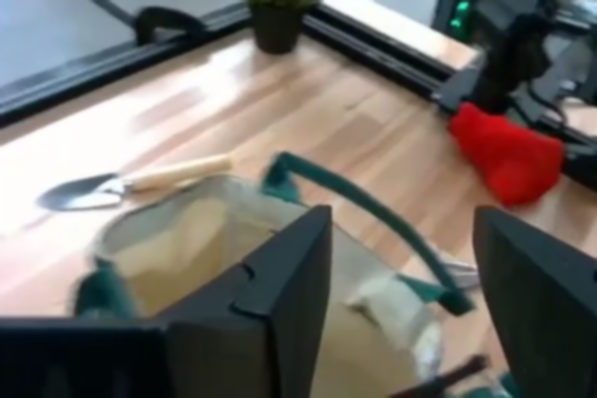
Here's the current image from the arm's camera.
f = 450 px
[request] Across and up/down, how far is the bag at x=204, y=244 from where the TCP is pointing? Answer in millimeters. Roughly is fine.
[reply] 116 millimetres to the left and 107 millimetres down
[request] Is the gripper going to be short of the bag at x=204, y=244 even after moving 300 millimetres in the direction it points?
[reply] Nope
